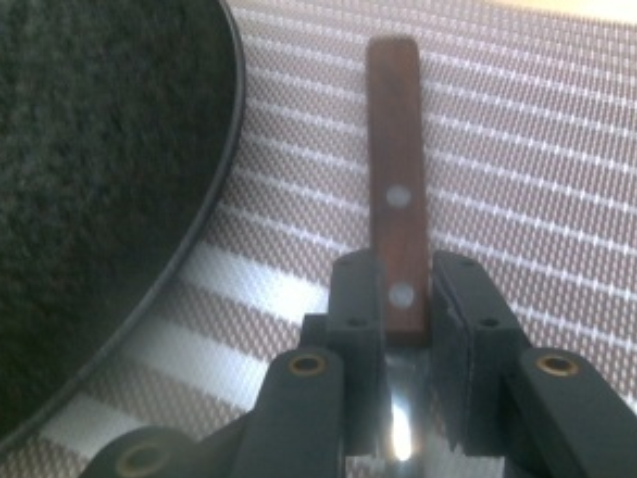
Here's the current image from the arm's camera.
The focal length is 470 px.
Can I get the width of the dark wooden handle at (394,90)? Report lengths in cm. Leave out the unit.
1
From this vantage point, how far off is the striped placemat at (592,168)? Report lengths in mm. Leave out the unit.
129
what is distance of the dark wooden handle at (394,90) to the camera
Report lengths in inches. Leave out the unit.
4
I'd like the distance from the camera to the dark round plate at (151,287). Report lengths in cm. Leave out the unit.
9
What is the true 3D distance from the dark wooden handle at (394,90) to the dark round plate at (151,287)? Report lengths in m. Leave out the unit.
0.07
